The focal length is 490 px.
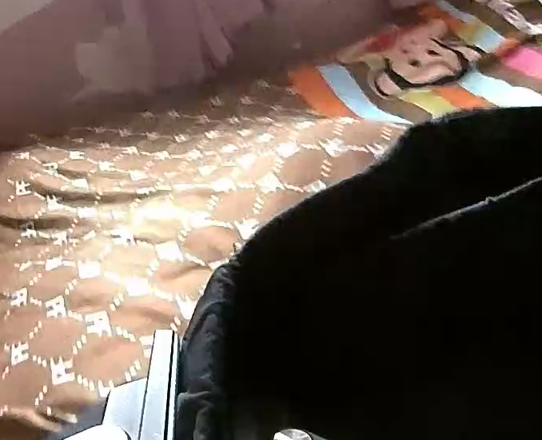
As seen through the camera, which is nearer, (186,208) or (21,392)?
(21,392)

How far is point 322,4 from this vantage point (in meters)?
1.211

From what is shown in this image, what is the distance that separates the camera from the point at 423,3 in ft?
4.083

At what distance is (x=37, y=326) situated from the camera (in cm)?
48.5

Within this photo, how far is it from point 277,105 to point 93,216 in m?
0.443

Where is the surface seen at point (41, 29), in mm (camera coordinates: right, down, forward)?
(-521, -449, 989)

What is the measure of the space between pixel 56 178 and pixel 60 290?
0.299m

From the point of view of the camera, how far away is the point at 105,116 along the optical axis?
1.002 meters

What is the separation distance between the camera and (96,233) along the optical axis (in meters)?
0.600

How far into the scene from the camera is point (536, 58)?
95.8cm

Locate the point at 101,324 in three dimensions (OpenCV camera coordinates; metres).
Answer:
(-0.173, 0.110, 0.476)

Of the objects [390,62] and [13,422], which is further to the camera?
[390,62]

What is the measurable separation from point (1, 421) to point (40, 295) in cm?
17.4

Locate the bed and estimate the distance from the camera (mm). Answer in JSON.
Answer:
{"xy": [106, 222], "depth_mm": 617}

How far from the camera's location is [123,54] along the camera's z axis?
1.097 meters

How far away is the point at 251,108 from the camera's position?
36.24 inches

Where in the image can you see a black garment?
(506, 286)

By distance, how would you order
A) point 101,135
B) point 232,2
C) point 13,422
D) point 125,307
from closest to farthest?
point 13,422 < point 125,307 < point 101,135 < point 232,2

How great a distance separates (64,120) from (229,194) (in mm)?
692
